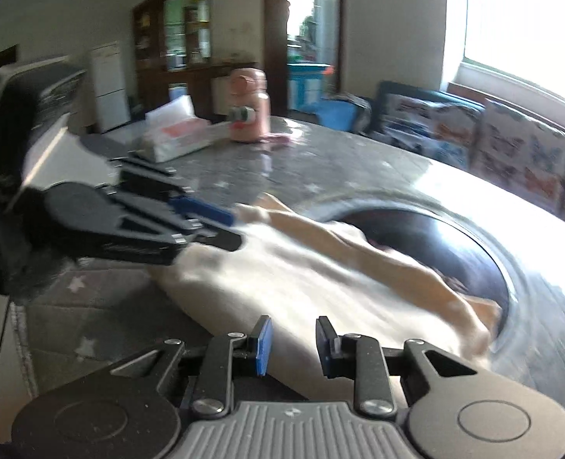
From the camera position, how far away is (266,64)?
7.937 feet

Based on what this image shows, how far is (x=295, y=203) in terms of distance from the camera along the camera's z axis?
0.363 metres

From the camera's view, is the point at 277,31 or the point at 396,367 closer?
the point at 396,367

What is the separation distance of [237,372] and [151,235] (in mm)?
99

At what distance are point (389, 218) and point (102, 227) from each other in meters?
0.310

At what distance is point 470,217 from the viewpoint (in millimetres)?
346

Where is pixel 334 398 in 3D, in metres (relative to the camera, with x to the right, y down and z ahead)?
(0.027, 0.089, 0.132)

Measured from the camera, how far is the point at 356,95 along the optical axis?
1.966 metres

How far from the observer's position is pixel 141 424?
0.143 feet

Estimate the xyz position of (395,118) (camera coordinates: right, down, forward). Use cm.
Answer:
(68.8, -70.0, 159.6)

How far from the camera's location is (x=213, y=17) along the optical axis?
2.521m

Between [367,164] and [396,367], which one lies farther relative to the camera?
[367,164]

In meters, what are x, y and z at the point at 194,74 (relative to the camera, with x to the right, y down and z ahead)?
(-0.889, -1.569, 2.498)

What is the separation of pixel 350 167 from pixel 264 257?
0.285 m

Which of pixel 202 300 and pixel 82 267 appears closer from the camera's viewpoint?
pixel 202 300

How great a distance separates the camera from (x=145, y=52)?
3.707 metres

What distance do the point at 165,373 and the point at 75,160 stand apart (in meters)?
0.161

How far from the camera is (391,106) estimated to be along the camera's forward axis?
163.3 cm

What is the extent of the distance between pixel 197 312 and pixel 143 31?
17.109 ft

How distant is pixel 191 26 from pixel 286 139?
3.647m

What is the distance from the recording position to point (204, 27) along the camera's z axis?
2833 mm

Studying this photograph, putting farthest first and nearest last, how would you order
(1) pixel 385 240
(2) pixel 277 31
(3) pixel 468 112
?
(2) pixel 277 31
(3) pixel 468 112
(1) pixel 385 240

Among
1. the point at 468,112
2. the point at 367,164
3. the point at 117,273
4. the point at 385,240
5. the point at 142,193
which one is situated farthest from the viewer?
the point at 468,112
